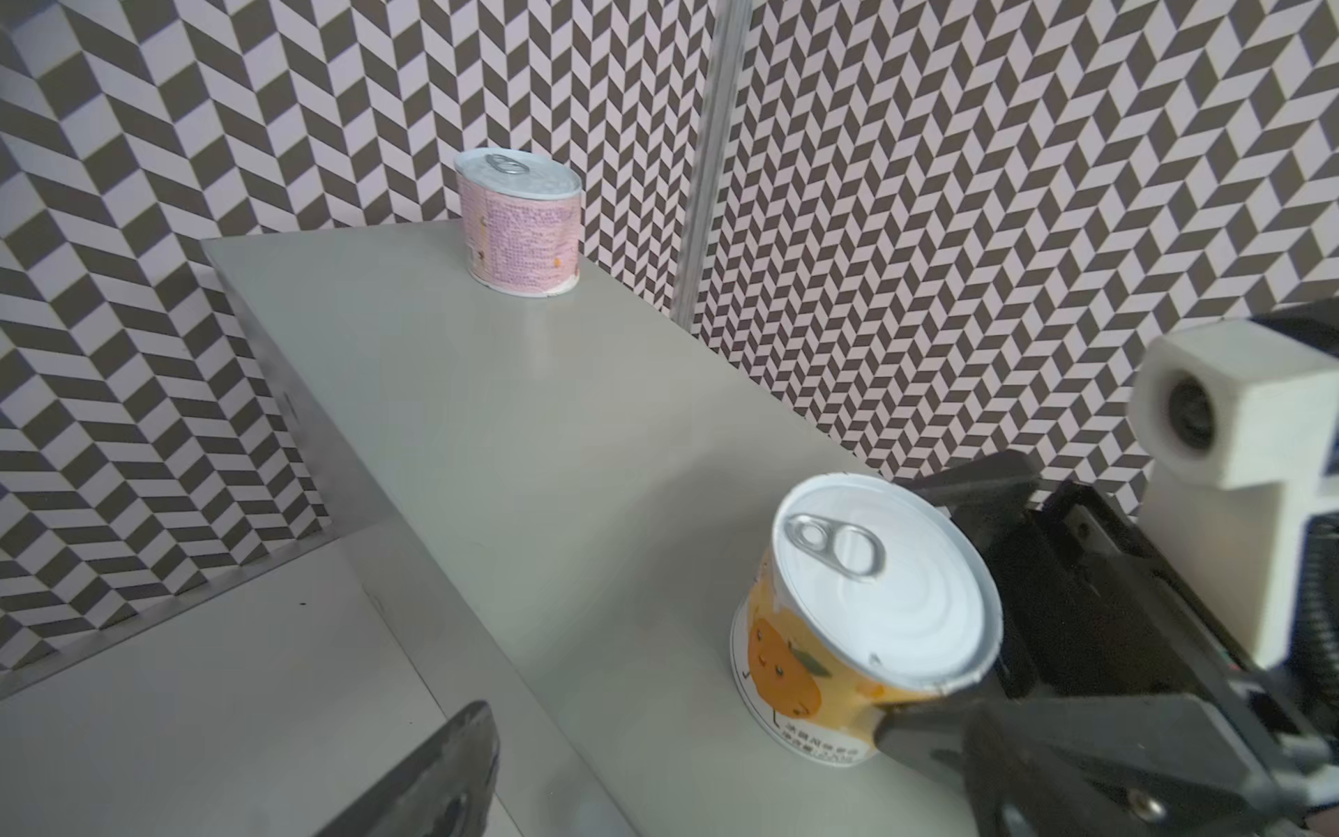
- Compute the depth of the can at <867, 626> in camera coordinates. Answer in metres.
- 0.130 m
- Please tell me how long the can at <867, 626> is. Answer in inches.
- 3.7 in
